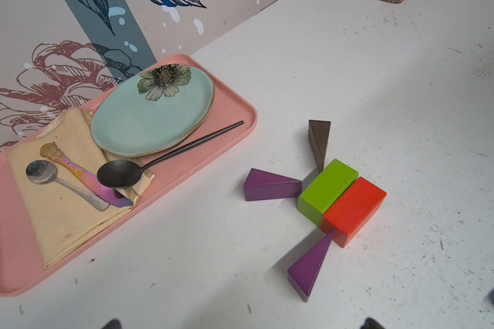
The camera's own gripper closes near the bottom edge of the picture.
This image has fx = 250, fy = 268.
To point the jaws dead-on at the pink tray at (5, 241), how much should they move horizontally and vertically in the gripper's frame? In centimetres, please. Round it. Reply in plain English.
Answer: The alignment correction needed for the pink tray at (5, 241) in the end effector's frame is 30 cm to the left and 11 cm down.
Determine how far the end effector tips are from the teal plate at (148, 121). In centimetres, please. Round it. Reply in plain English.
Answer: The teal plate at (148, 121) is located 36 cm from the end effector's fingertips.
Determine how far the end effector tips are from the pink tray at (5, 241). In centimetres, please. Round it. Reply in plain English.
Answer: The pink tray at (5, 241) is located 38 cm from the end effector's fingertips.
